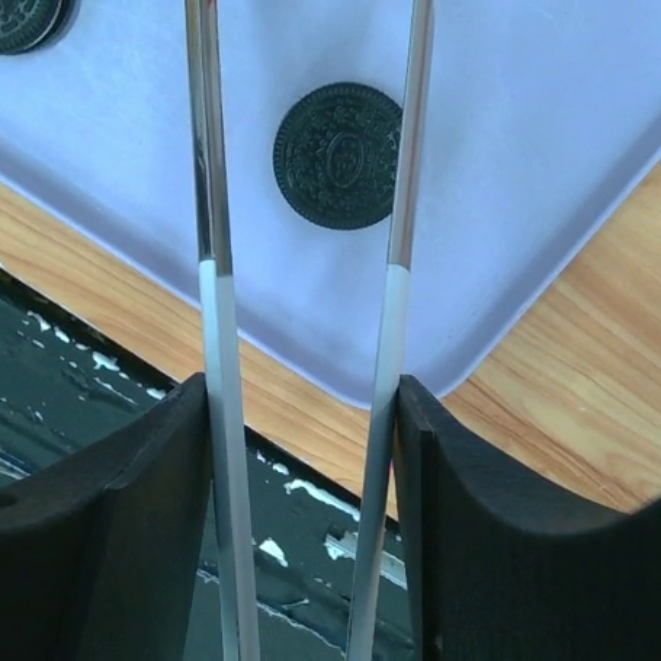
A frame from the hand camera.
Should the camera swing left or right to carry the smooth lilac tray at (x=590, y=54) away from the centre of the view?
Left.

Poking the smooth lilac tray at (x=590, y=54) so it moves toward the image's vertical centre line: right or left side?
Right.

